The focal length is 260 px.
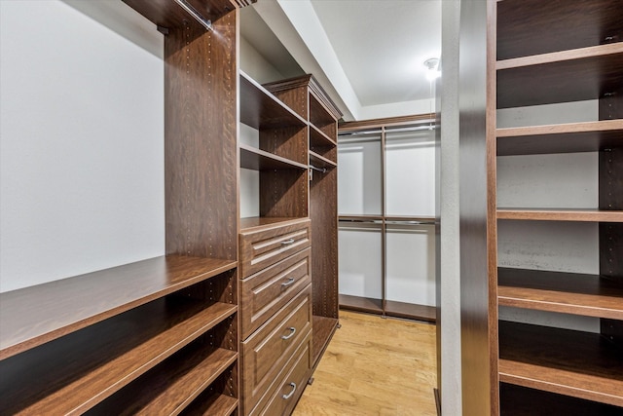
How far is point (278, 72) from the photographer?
2.22 meters

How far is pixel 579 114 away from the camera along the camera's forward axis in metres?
0.94

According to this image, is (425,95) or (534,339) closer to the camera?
(534,339)

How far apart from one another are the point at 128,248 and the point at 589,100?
1.81 metres

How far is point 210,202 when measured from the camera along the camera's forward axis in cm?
108

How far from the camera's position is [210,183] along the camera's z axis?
42.1 inches

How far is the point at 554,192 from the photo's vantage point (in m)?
0.97

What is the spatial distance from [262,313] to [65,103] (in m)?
1.06

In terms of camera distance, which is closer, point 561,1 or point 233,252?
point 561,1

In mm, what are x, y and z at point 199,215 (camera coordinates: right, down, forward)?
(-479, 33, 1097)

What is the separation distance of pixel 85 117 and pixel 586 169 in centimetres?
177

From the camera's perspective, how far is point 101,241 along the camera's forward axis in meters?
0.92

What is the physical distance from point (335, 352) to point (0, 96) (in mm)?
2394

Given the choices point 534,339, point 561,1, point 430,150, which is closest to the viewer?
point 561,1

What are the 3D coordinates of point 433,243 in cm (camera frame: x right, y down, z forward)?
(140, 40, 295)

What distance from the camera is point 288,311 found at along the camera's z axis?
1476 mm

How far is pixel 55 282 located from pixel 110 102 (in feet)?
2.08

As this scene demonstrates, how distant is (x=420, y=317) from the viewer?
2.73 metres

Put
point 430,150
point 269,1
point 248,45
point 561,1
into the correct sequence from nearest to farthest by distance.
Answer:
point 561,1, point 269,1, point 248,45, point 430,150

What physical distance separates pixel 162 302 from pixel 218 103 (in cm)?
86

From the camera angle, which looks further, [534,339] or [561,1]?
[534,339]

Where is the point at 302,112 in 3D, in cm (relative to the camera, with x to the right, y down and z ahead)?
(-7, -67, 181)

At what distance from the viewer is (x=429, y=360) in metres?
2.08
